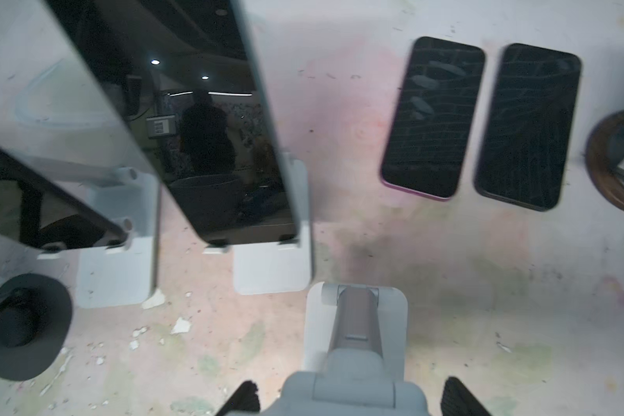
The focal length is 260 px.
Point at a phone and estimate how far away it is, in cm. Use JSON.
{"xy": [428, 139], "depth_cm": 24.1}
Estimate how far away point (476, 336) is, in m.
0.21
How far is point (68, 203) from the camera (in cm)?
16.2
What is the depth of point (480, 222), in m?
0.23
